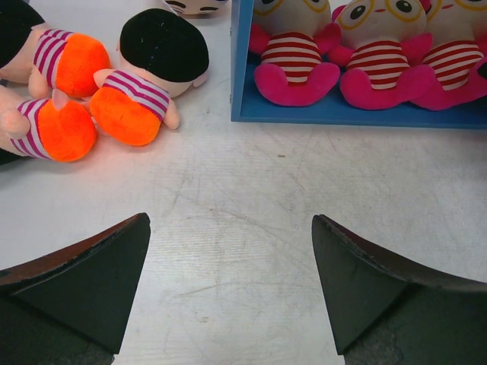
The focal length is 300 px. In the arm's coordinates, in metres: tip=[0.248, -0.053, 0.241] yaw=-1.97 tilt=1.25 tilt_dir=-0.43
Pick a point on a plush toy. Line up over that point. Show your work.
Plush toy: at (293, 32)
Spot straight below the gripper: (223, 267)
Gap right in the picture ≈ 0.079 m
Gap up in the picture ≈ 0.287 m
Picture right, in the arm's axes = (cos(yaw), sin(yaw)) = (cos(-1.97), sin(-1.97)) = (-0.389, -0.921)
Picture up, in the arm's axes = (-sin(yaw), cos(yaw)) = (0.921, -0.389)
Move = gap right × picture right + gap up × picture up = 0.079 × (-0.389, -0.921) + 0.287 × (0.921, -0.389) = (0.234, -0.184) m
New position = tip + move = (0.248, -0.053) + (0.234, -0.184) = (0.482, -0.237) m
Length of the move = √(0.234² + (-0.184)²) = 0.298 m
Lined up before the move (within 0.02 m)? 0.298 ≥ 0.02, so no
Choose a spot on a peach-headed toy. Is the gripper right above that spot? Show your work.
Peach-headed toy: at (55, 129)
Spot straight below the gripper: (223, 267)
Gap right in the picture ≈ -0.190 m
Gap up in the picture ≈ 0.134 m
Picture right, in the arm's axes = (cos(yaw), sin(yaw)) = (cos(-1.97), sin(-1.97)) = (-0.389, -0.921)
Picture up, in the arm's axes = (-sin(yaw), cos(yaw)) = (0.921, -0.389)
Move = gap right × picture right + gap up × picture up = -0.190 × (-0.389, -0.921) + 0.134 × (0.921, -0.389) = (0.197, 0.123) m
New position = tip + move = (0.248, -0.053) + (0.197, 0.123) = (0.445, 0.070) m
Length of the move = √(0.197² + 0.123²) = 0.232 m
Lined up (within 0.02 m)? 0.232 ≥ 0.02, so no
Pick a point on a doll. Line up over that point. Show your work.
Doll: at (386, 41)
Spot straight below the gripper: (223, 267)
Gap right in the picture ≈ 0.202 m
Gap up in the picture ≈ 0.282 m
Picture right, in the arm's axes = (cos(yaw), sin(yaw)) = (cos(-1.97), sin(-1.97)) = (-0.389, -0.921)
Picture up, in the arm's axes = (-sin(yaw), cos(yaw)) = (0.921, -0.389)
Move = gap right × picture right + gap up × picture up = 0.202 × (-0.389, -0.921) + 0.282 × (0.921, -0.389) = (0.181, -0.296) m
New position = tip + move = (0.248, -0.053) + (0.181, -0.296) = (0.429, -0.349) m
Length of the move = √(0.181² + (-0.296)²) = 0.347 m
Lined up before the move (within 0.02 m)? 0.347 ≥ 0.02, so no
